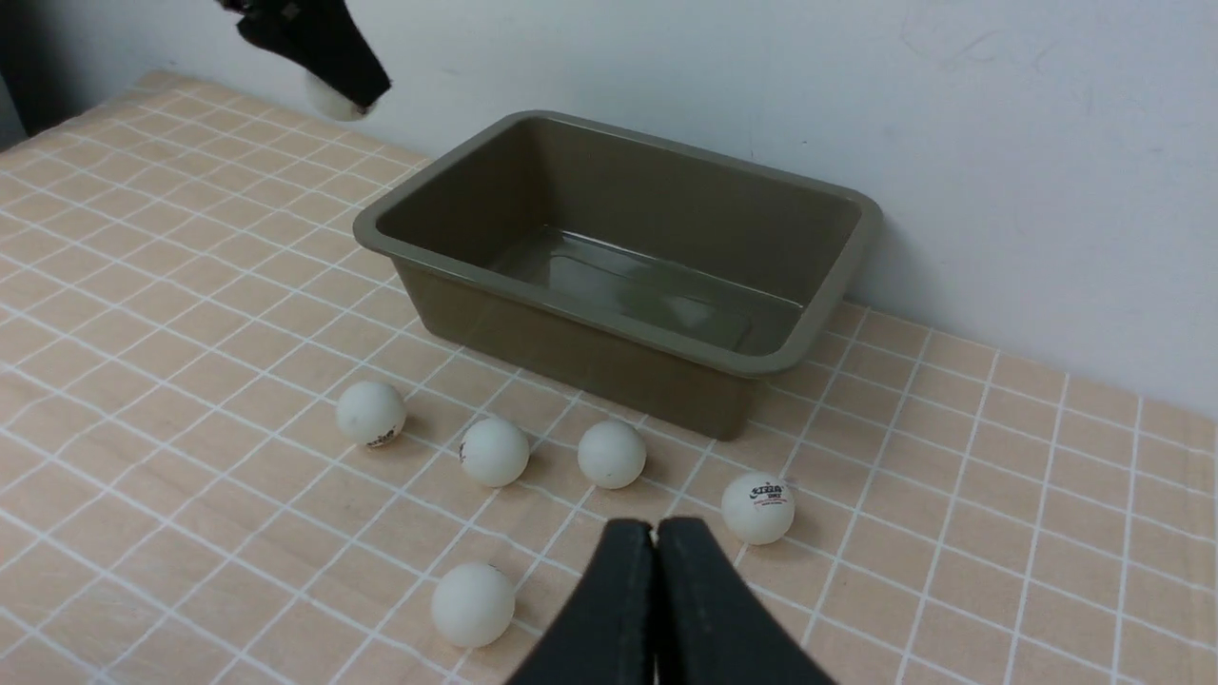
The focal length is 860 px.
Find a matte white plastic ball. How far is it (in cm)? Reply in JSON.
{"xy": [476, 593], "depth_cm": 41.1}
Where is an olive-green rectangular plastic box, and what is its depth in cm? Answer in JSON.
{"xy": [636, 263], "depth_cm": 69.5}
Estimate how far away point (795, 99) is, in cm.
60.8
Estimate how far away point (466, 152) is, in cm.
63.9
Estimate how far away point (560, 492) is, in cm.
50.7
